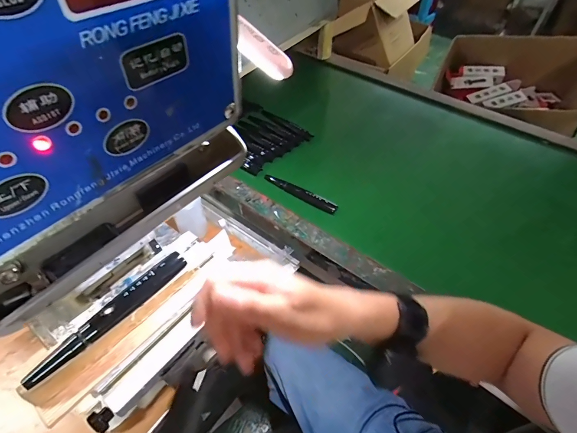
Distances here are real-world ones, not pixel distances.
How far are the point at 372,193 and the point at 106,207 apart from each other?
111.6 cm

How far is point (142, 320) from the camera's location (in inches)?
14.11

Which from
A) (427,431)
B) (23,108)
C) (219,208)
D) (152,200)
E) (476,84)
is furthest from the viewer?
(476,84)

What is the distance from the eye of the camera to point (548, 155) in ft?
2.832

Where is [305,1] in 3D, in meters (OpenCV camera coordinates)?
(0.046, -0.598, 0.889)

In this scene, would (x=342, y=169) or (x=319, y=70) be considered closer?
(x=319, y=70)

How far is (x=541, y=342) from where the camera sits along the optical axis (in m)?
0.341

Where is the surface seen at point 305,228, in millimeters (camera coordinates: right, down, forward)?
(33, 24, 633)

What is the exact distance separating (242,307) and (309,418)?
0.461 meters

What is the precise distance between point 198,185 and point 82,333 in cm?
22.8

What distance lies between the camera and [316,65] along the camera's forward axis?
1091mm

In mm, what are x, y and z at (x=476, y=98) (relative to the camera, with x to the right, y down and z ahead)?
(905, -569, 1539)

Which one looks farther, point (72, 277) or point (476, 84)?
point (476, 84)

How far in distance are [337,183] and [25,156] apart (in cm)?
120.1

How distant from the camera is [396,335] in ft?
1.042

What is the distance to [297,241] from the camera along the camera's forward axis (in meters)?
0.628

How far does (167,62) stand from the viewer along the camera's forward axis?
0.480 feet

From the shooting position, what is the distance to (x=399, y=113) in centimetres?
98.7

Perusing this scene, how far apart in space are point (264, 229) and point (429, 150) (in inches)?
25.90

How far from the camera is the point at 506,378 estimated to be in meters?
0.348

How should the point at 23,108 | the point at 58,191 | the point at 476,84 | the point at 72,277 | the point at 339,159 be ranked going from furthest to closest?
1. the point at 476,84
2. the point at 339,159
3. the point at 72,277
4. the point at 58,191
5. the point at 23,108

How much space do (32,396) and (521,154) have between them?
1135 millimetres

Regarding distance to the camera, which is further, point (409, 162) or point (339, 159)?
point (339, 159)
